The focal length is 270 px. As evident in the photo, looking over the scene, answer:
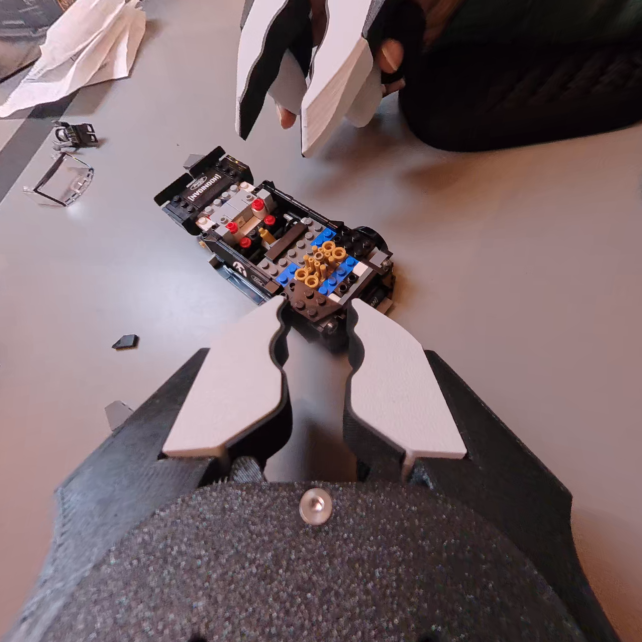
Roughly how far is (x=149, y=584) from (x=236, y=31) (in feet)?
1.632

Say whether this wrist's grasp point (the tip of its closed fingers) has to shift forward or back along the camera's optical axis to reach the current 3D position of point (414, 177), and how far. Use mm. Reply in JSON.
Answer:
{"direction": "forward", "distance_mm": 66}

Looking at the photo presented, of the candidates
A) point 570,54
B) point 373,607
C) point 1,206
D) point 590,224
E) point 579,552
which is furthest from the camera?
point 1,206

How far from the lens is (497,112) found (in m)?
0.199

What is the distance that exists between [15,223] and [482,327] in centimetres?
38.7

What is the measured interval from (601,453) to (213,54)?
0.496m

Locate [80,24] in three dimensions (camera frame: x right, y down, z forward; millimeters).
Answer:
(-262, -322, 293)

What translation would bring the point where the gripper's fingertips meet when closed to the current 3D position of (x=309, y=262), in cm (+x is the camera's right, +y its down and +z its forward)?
(-0.5, -2.3, 0.8)

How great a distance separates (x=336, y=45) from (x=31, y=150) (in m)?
0.346

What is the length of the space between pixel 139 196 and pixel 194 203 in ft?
0.304

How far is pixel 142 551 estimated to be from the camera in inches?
1.69

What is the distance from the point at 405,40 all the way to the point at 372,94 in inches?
1.12

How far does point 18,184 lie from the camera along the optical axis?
10.33 inches

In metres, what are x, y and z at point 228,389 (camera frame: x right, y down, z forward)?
(-0.026, 0.020, 0.077)

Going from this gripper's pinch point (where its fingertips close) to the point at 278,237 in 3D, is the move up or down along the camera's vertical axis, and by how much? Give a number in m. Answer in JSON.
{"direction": "up", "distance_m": 0.048}

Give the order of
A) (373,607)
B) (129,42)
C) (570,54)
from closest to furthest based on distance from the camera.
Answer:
1. (373,607)
2. (570,54)
3. (129,42)

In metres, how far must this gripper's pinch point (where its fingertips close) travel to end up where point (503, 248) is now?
0.132

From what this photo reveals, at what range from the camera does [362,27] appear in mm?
130

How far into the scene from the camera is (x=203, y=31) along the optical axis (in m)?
0.342

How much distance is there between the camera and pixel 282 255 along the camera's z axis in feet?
0.539

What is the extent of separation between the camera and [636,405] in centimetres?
13.5

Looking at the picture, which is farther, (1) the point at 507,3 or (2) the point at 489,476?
(1) the point at 507,3

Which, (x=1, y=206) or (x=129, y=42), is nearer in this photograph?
(x=1, y=206)

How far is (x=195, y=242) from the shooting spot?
0.209 m

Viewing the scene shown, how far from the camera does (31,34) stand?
344mm

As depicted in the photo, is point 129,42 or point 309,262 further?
point 129,42

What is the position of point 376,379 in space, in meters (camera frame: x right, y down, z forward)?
(0.017, 0.018, 0.081)
